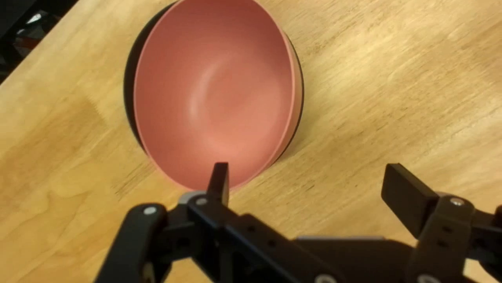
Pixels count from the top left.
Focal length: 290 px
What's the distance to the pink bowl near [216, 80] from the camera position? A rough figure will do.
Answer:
311 mm
